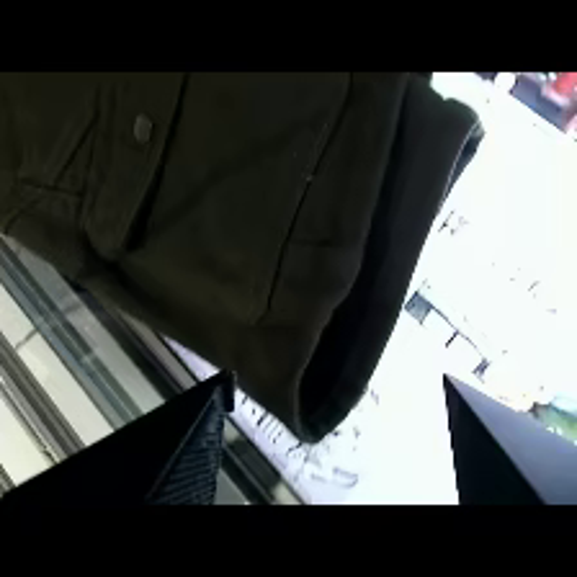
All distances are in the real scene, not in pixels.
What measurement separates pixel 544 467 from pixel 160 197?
25.7 centimetres

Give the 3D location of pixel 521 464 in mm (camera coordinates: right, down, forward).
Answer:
(52, 28, 113)

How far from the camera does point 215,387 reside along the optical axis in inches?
5.94

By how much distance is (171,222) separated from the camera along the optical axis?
1.061ft

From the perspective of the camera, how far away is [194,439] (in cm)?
13.1

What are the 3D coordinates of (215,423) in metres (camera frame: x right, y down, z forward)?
(-0.009, 0.026, 0.148)

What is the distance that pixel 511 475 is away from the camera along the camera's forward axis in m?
0.12

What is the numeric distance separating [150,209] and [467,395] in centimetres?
22.8

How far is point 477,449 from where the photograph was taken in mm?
134

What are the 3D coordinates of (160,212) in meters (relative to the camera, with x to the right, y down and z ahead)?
(-0.050, -0.060, 0.327)

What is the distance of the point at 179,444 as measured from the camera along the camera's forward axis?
12.1 centimetres

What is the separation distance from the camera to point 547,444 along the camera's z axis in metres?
0.12

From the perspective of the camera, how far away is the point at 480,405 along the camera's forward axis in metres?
0.14

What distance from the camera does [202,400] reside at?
0.14 meters
